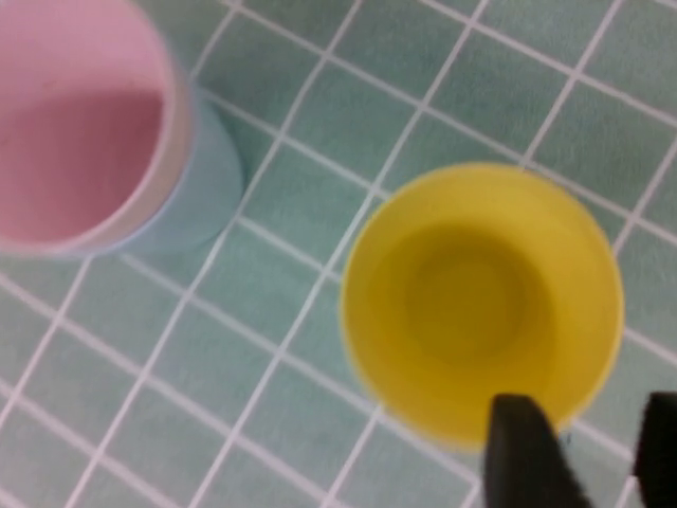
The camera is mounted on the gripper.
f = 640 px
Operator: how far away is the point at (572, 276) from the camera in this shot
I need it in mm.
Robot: 214 millimeters.
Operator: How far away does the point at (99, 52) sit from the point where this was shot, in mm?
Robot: Depth: 220 millimeters.
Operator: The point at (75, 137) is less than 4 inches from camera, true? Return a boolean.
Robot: False
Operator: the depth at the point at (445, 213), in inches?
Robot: Maybe 9.3 inches.
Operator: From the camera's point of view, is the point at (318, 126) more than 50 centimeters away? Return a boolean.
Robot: False
